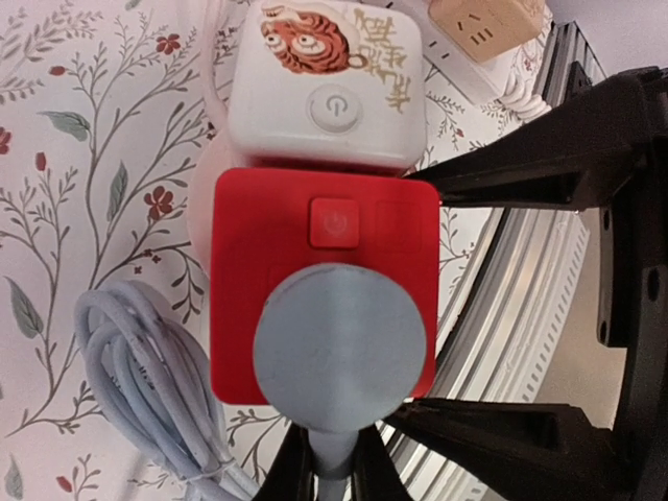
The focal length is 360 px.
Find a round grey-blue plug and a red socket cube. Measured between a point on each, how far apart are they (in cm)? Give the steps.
Round grey-blue plug: at (342, 344), depth ≈ 6.7 cm
Red socket cube: at (324, 224), depth ≈ 8.4 cm
Offset in the image plane ≈ 2.4 cm
Depth offset = 8.4 - 6.7 = 1.7 cm
Distance = sqrt(offset in the image plane^2 + depth offset^2) = sqrt(2.4^2 + 1.7^2) = 2.9 cm
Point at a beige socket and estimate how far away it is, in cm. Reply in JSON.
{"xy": [491, 26], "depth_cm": 18.2}
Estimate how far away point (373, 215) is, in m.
0.09
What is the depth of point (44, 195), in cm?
13.1
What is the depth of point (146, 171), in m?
0.15
